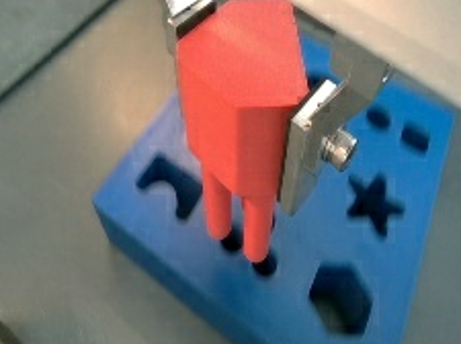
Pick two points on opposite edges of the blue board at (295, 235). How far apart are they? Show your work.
True size: about 24.0 cm
Opposite edges: (219, 329), (412, 93)
Size in pixels = sqrt((412 - 219)^2 + (329 - 93)^2) = 305 px
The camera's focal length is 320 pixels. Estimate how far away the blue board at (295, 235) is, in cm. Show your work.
Depth = focal length * true size / size in pixels = 320 * 24.0 / 305 = 25.2 cm
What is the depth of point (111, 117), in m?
0.350
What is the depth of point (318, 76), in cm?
30.6
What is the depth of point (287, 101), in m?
0.109
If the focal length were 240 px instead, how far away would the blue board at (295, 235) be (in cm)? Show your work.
Depth = focal length * true size / size in pixels = 240 * 24.0 / 305 = 18.9 cm
